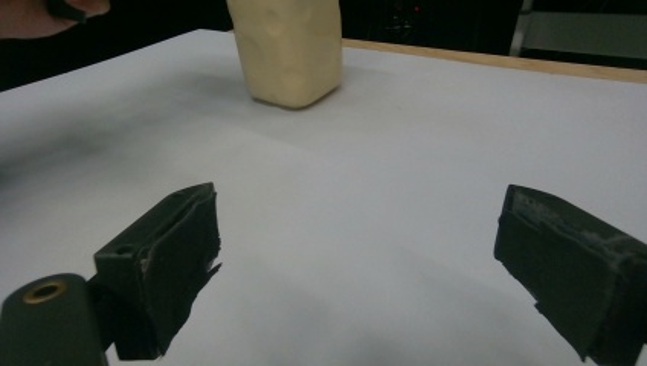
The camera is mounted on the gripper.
1. Tell me which of pixel [418, 19] and pixel [630, 231] sits nearer to the lens. Reply in plain English.
Between pixel [418, 19] and pixel [630, 231], the one closer to the camera is pixel [630, 231].
2. Estimate the camera's range to pixel [460, 87]. Reply in plain English.
Pixel [460, 87] has a depth from the camera of 33.6cm.
3. How far from pixel [229, 272] is pixel [399, 246]? Reply in plain English.
The 3D distance between pixel [399, 246] and pixel [229, 272] comes to 9.4cm.
4. what is distance of pixel [141, 298] to the camera
Reply in plain English.
The camera depth at pixel [141, 298] is 6.1cm.
5. How far do you reckon pixel [630, 231] is from pixel [46, 127]? Reply in plain English.
A straight line from pixel [630, 231] to pixel [46, 127] would be 50.2cm long.
6. farther from camera: pixel [46, 127] or pixel [229, 272]? Reply in plain English.
Looking at pixel [46, 127] and pixel [229, 272], the one further back is pixel [46, 127].
7. In the actual world, pixel [141, 298] is how far from pixel [418, 19]? Reply in plain English.
Pixel [418, 19] lies at a distance from pixel [141, 298] of about 196.4cm.
8. Need depth of pixel [399, 246] from the camera. Reply in plain English.
Looking through the camera, pixel [399, 246] is about 18.4cm away.
